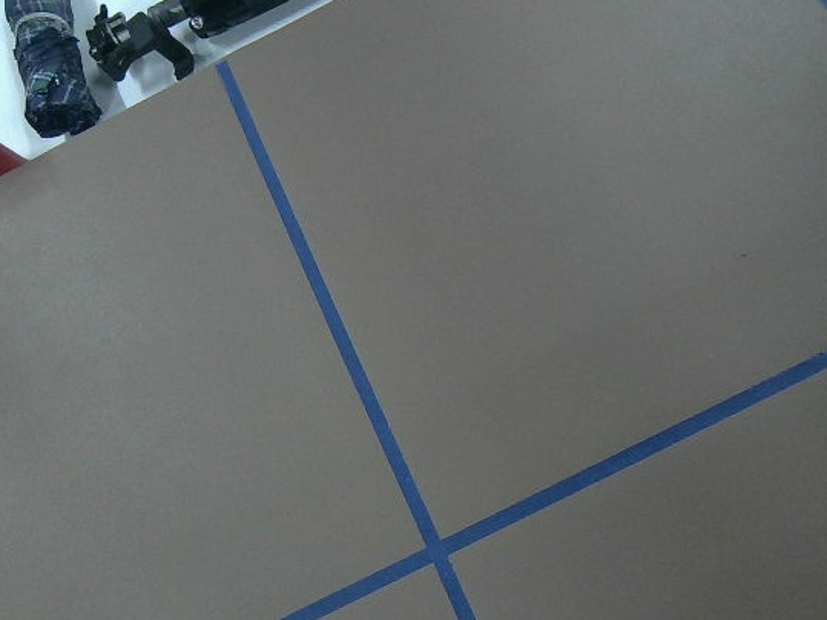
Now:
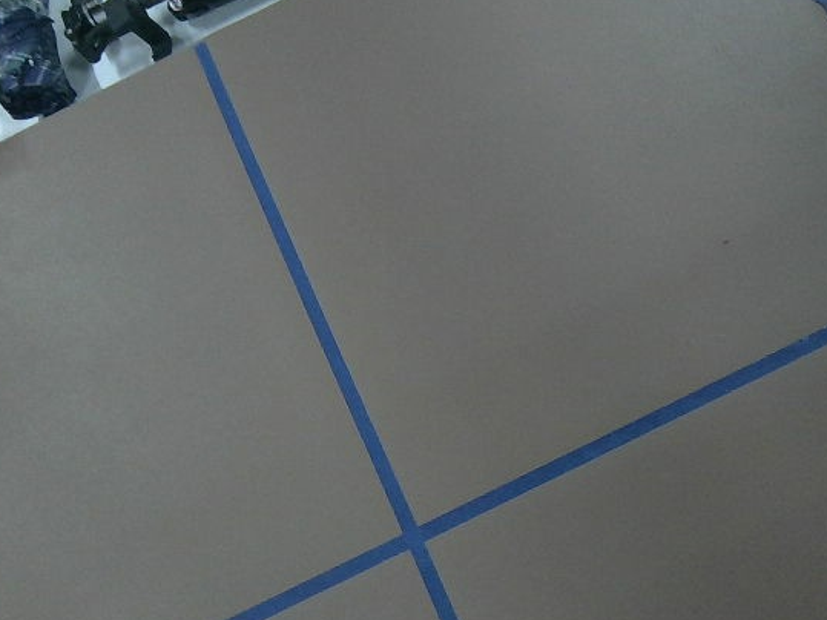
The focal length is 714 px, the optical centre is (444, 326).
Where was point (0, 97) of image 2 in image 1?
[28, 116]
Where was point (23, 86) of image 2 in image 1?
[50, 105]
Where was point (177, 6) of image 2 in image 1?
[198, 24]
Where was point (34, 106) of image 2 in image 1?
[61, 125]
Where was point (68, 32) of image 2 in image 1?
[92, 52]
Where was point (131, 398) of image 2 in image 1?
[158, 412]
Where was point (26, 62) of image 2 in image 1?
[53, 81]
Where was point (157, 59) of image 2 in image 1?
[180, 77]
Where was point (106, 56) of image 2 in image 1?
[130, 74]
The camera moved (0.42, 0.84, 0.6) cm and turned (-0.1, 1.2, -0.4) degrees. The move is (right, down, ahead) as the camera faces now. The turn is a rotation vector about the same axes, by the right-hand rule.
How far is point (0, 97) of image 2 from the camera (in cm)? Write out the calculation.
Match in image 1: (28, 116)
Lens distortion: small
With the camera's turn undone = (28, 116) rotated by (0.1, -1.2, 0.4) degrees = (9, 109)
Disparity in y = 109 − 97 = 12 px
Pixels from centre = 109 − 326 = -217 px
Depth = (focal length × move down − pixels from centre × move ahead) ÷ disparity = (714 × 0.84 − (-217) × 0.6) ÷ 12 = (599.76 − (-130.2)) ÷ 12 = 729.96 ÷ 12 = 60.8 cm
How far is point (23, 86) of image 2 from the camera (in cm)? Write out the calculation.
Match in image 1: (50, 105)
Lens distortion: small
With the camera's turn undone = (50, 105) rotated by (0.1, -1.2, 0.4) degrees = (32, 98)
Disparity in y = 98 − 86 = 12 px
Pixels from centre = 98 − 326 = -228 px
Depth = (focal length × move down − pixels from centre × move ahead) ÷ disparity = (714 × 0.84 − (-228) × 0.6) ÷ 12 = (599.76 − (-136.8)) ÷ 12 = 736.56 ÷ 12 = 61.4 cm
